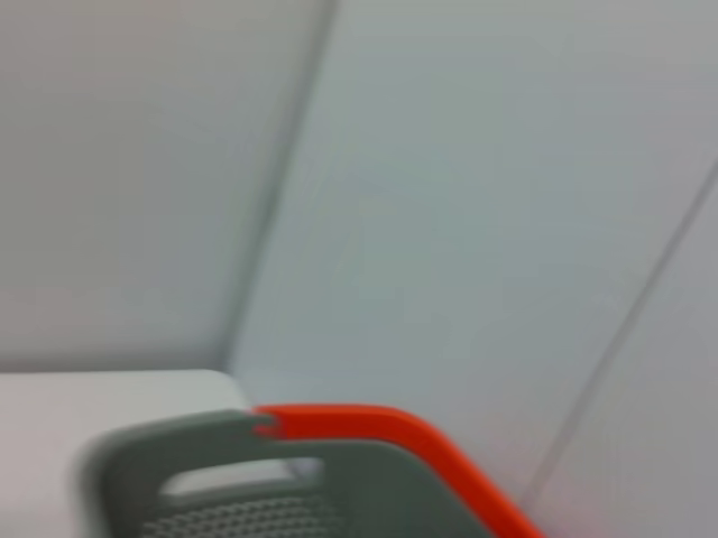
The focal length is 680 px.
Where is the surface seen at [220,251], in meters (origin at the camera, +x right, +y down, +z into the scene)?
(-0.152, -0.023, 0.712)

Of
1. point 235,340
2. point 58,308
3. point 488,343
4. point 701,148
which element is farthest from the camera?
point 235,340

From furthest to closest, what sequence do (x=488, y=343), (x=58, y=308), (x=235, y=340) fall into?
(x=235, y=340)
(x=58, y=308)
(x=488, y=343)

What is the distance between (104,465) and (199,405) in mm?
357

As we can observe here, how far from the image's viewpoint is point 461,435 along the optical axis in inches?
21.20

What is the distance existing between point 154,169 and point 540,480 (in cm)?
41.9

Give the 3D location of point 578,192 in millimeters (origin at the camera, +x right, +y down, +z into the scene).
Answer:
(148, -56, 474)

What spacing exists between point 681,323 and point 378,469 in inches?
8.71

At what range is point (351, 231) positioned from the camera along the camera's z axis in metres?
0.647

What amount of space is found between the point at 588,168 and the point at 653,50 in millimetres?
83

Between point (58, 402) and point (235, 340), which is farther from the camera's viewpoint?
point (235, 340)

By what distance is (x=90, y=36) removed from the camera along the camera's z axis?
21.02 inches

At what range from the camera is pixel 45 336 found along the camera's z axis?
2.140ft

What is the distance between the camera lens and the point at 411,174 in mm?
592

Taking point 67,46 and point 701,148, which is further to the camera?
point 67,46

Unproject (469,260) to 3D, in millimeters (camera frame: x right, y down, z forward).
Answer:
(83, -10, 541)

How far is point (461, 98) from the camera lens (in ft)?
1.822

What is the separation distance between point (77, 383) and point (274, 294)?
8.40 inches

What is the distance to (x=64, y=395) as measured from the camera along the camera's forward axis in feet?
2.158

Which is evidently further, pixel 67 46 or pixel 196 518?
pixel 67 46

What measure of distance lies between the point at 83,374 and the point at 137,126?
0.871 ft

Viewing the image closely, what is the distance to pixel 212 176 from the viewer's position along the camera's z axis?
2.160ft

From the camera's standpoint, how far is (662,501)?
41.6 cm
